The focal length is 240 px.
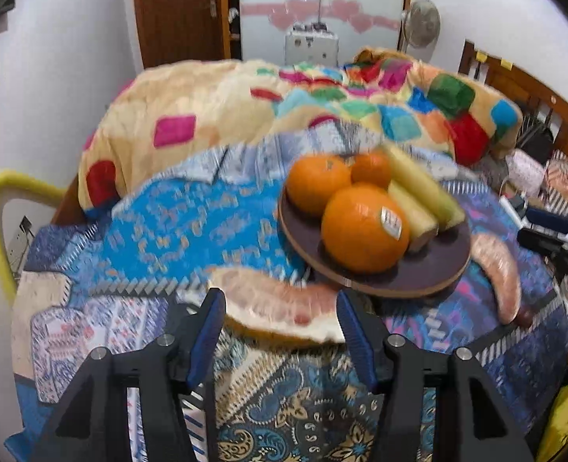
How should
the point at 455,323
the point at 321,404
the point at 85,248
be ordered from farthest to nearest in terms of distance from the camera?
the point at 85,248 → the point at 455,323 → the point at 321,404

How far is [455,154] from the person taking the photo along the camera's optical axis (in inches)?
18.87

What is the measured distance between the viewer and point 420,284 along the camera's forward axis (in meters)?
0.159

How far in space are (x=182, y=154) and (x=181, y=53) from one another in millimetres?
2257

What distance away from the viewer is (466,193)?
25.8 centimetres

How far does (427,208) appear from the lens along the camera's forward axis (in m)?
0.189

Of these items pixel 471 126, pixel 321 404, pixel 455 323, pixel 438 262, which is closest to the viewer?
pixel 321 404

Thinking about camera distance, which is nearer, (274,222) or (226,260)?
(226,260)

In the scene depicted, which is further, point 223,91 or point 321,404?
point 223,91

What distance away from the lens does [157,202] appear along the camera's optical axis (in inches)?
9.70

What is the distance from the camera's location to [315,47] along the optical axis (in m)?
1.243

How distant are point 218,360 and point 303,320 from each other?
6.4 centimetres

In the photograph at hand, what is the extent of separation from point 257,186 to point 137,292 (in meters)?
0.159

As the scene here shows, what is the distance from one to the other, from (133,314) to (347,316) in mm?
164

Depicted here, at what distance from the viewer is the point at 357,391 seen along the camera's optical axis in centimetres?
12.7

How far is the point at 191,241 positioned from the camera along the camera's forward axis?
8.26 inches

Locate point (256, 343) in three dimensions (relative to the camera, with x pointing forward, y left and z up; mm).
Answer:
(152, 19, -77)

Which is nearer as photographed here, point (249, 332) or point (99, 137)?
point (249, 332)

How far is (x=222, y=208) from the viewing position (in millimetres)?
233

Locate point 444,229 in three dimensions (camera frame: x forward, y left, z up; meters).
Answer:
(0.189, -0.148, 0.001)

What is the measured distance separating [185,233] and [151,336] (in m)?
0.100

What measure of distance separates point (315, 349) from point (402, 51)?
7.041 feet

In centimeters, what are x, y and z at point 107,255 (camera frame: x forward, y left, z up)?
(19.9, 18.1, -2.5)
